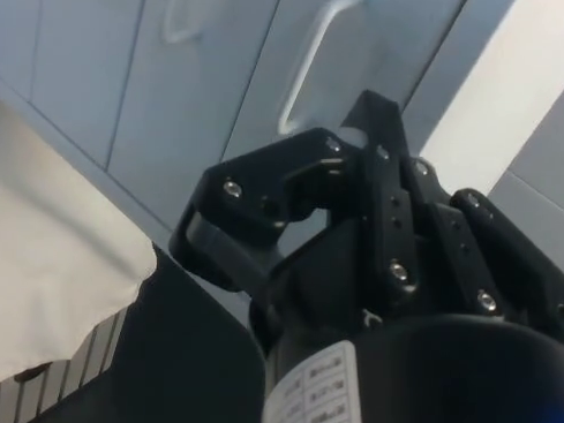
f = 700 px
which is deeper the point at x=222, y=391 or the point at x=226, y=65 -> the point at x=222, y=391
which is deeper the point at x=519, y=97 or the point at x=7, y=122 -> the point at x=7, y=122
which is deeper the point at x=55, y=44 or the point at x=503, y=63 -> the point at x=55, y=44
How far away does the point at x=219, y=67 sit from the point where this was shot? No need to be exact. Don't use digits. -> three hundred fifty-one millimetres
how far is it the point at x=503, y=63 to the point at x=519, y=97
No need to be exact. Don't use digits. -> ninety-three millimetres
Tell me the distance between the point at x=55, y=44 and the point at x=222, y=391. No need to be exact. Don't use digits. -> eight hundred forty-four millimetres
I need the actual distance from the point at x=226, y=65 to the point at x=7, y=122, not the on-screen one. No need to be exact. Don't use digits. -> three hundred twenty-eight millimetres
